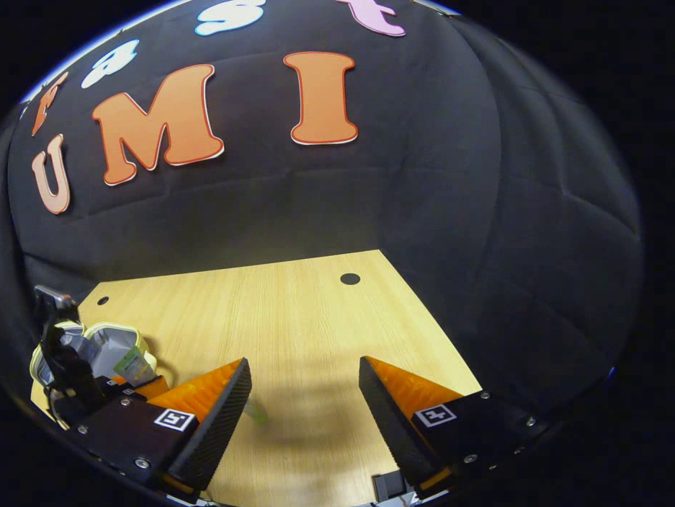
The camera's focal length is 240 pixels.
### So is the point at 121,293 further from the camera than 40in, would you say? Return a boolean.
False

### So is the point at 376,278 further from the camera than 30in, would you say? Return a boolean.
False

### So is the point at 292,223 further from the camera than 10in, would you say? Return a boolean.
True

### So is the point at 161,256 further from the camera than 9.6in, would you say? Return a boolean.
True

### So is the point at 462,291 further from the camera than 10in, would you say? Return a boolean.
True

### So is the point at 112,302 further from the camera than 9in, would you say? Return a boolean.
True

